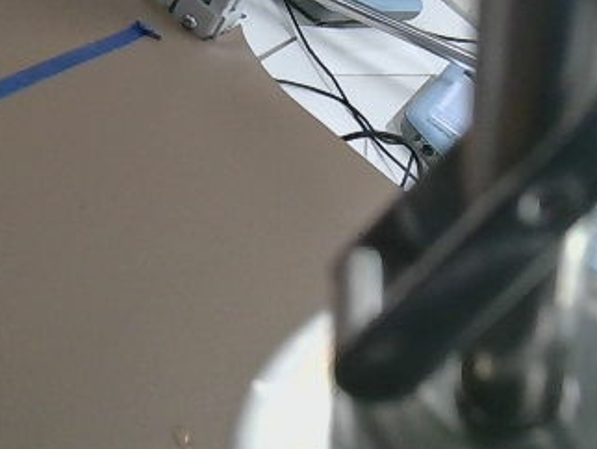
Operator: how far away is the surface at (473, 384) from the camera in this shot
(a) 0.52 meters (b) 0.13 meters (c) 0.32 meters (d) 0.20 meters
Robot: b
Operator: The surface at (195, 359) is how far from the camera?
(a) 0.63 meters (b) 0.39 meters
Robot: b
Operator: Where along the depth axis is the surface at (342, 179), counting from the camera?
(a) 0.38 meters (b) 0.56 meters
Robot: b
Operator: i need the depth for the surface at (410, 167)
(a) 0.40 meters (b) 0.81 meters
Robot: b
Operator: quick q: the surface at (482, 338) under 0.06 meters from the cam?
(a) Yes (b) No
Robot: b
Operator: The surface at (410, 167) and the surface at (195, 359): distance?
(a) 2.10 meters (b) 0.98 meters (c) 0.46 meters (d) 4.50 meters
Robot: c
